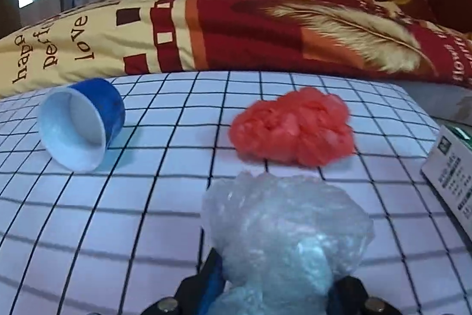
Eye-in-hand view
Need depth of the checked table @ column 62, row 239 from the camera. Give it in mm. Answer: 148 mm
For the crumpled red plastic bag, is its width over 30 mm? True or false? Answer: true
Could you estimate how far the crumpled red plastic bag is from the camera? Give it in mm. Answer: 196 mm
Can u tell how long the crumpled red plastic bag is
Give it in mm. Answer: 100 mm
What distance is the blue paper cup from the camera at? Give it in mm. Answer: 197 mm
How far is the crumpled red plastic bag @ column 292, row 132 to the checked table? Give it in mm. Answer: 195 mm
